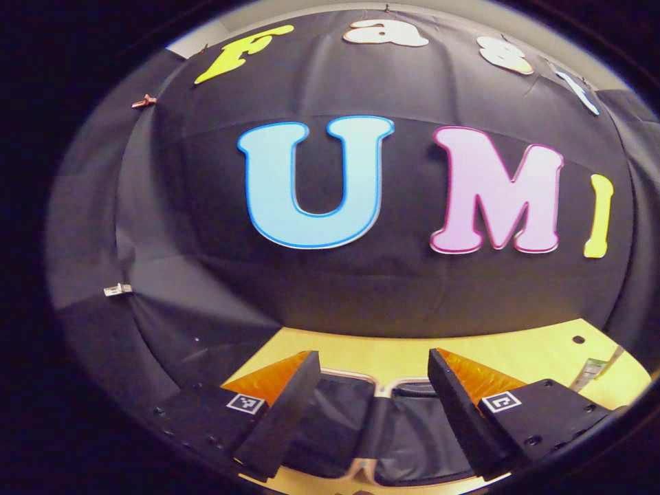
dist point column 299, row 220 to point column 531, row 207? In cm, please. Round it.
55 cm or so.
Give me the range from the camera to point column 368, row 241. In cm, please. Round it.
It's roughly 46 cm from the lens.
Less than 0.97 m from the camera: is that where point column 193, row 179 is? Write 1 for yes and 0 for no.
1
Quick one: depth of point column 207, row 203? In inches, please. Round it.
The depth is 20 in.
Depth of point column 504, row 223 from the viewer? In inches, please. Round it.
The camera is 15 in from point column 504, row 223.
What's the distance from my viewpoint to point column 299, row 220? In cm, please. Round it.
Roughly 46 cm.
